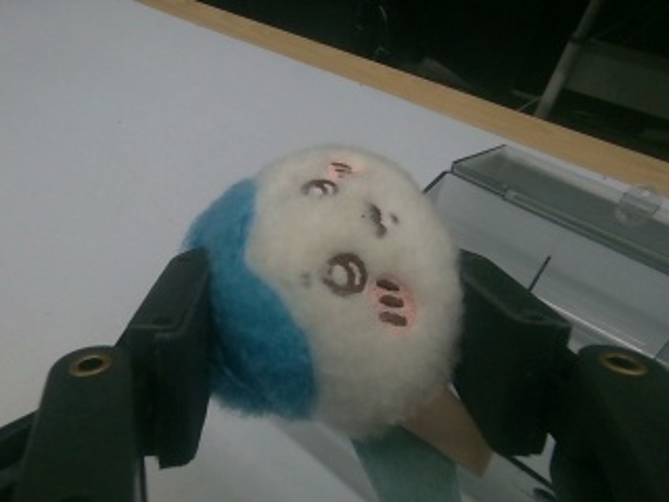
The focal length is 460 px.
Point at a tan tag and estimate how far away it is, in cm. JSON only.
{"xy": [450, 427], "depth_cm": 7.4}
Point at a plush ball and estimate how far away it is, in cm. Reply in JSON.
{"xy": [333, 287], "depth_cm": 6.6}
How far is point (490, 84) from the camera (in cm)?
178.7
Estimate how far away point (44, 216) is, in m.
0.253
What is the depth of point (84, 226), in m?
0.249
